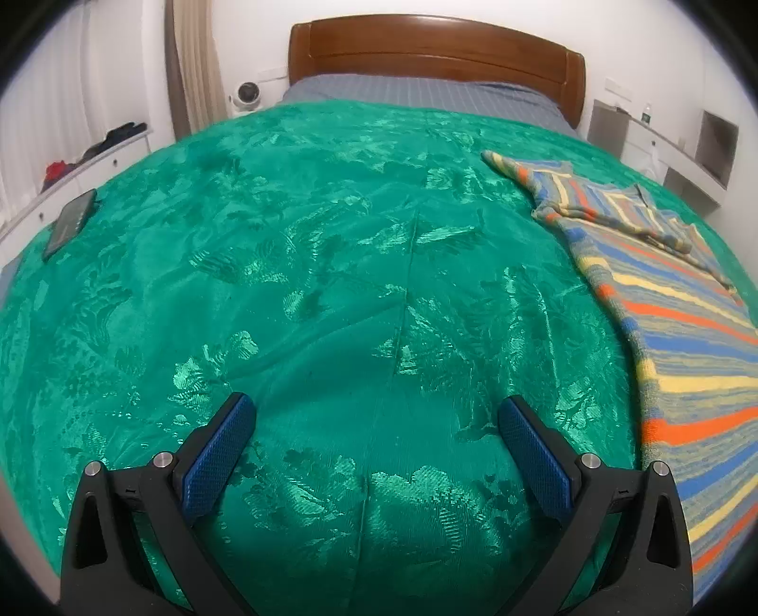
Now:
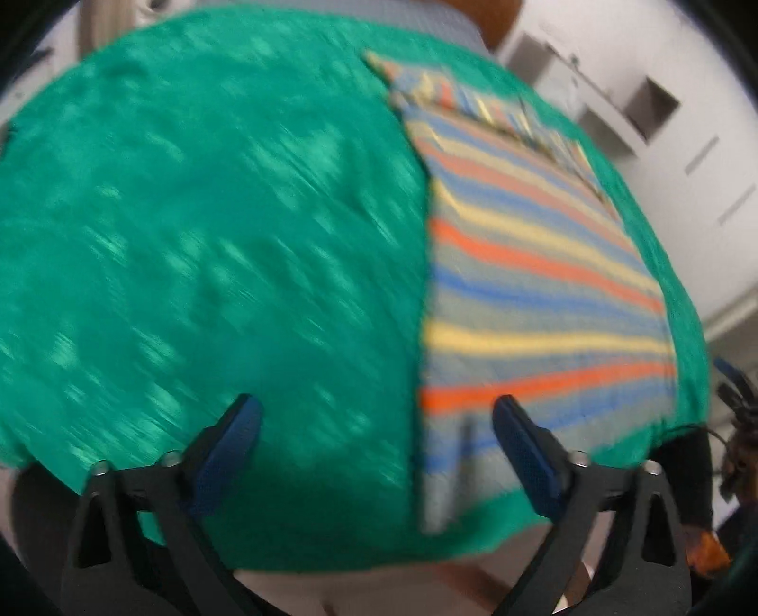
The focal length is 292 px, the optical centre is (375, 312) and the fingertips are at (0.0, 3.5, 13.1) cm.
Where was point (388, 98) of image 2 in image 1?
[537, 212]
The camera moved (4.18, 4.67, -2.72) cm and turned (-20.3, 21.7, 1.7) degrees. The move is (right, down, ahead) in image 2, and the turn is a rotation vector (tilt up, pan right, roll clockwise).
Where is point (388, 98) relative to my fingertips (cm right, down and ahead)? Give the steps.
In image 1: (537, 212)
Lens distortion: too large to triangulate
Depth by eye ≈ 21.7 cm
Right of the camera ≈ 1.2 cm
Down from the camera ≈ -19.9 cm
Offset = (right, down, depth) - fingertips = (1.2, -19.9, 21.7) - (0.0, 3.5, 13.1) = (1.2, -23.4, 8.6) cm
Between the fingers? no
